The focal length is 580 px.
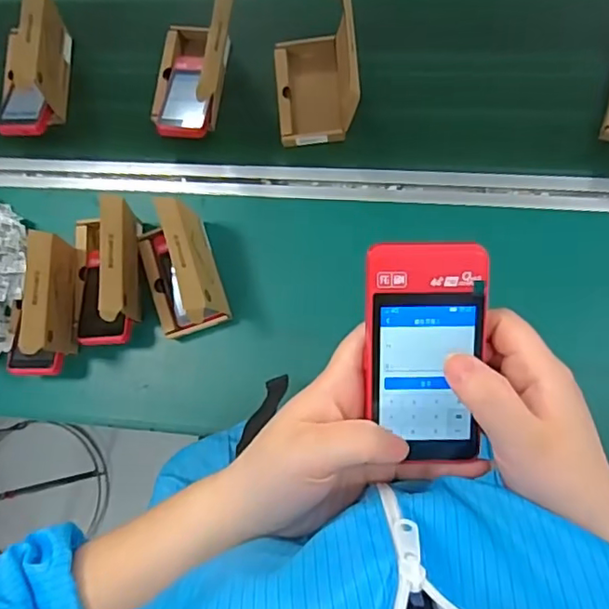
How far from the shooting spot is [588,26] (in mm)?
808

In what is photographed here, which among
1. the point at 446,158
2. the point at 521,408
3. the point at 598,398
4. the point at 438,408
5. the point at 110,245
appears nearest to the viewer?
the point at 521,408

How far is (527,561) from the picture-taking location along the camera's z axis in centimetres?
26.1

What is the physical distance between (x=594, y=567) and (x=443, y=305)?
13.3 cm

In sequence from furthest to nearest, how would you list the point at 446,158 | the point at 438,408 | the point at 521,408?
the point at 446,158 → the point at 438,408 → the point at 521,408

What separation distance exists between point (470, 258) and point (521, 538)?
0.136m

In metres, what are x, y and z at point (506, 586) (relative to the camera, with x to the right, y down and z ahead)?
(0.087, 0.122, 0.252)

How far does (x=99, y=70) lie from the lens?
0.793 metres

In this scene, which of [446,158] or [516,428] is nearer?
[516,428]

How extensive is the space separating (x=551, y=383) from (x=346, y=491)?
127mm

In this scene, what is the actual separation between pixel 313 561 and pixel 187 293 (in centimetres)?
38.8

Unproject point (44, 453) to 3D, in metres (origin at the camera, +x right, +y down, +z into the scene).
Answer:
(-0.685, 0.391, 1.532)

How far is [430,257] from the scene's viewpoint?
299 mm

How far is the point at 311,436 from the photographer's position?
29.2cm

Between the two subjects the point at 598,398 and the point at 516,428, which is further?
the point at 598,398

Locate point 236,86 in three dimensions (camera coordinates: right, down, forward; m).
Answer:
(-0.094, -0.302, 0.793)

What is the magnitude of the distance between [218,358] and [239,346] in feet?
0.102

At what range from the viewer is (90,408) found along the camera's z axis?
71.7 centimetres

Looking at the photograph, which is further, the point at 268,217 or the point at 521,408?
the point at 268,217

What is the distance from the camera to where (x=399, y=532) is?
256 millimetres

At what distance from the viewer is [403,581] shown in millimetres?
231

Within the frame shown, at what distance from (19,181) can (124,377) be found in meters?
0.312

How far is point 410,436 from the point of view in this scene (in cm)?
31.4
